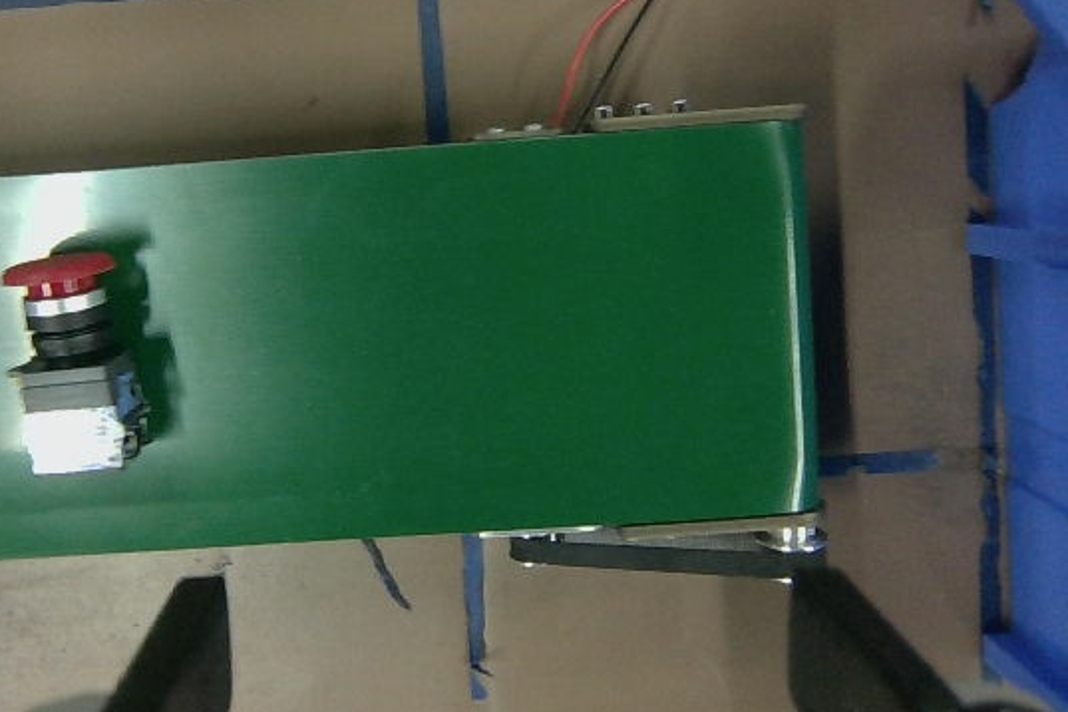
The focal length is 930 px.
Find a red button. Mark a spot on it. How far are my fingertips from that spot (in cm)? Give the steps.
Where the fingertips would meet: at (503, 593), depth ≈ 16.0 cm
Red button: at (62, 275), depth ≈ 33.7 cm
Ahead = object depth − fingertip depth = 33.7 − 16.0 = 17.7 cm
Right of the fingertips ≈ -14.8 cm
Down from the fingertips ≈ -5.2 cm
Distance = √(ahead² + right² + down²) = √(17.7² + (-14.8)² + (-5.2)²) = 23.7 cm
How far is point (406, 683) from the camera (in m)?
0.439
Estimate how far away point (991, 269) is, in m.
0.413
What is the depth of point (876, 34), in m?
0.406
